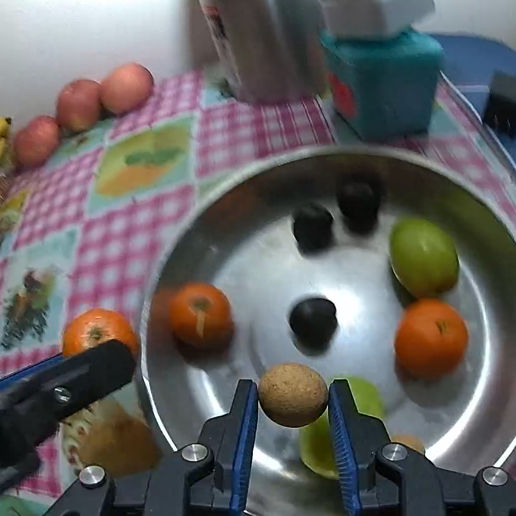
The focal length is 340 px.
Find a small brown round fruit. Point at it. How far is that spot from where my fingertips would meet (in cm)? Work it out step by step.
Where the fingertips would meet: pixel (292, 396), depth: about 12.9 cm
Small brown round fruit: pixel (291, 390), depth: about 11.8 cm
Ahead = object depth - fingertip depth = 11.8 - 12.9 = -1.1 cm
Right of the fingertips: about 0.0 cm
Down from the fingertips: about -0.6 cm
Distance = sqrt(ahead^2 + right^2 + down^2) = sqrt((-1.1)^2 + 0.0^2 + (-0.6)^2) = 1.3 cm
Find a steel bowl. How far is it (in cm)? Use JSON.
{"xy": [475, 418], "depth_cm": 15.4}
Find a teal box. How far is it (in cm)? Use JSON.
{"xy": [383, 83], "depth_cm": 19.3}
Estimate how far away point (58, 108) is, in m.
0.322
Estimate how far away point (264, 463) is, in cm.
16.6
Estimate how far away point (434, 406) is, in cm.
16.5
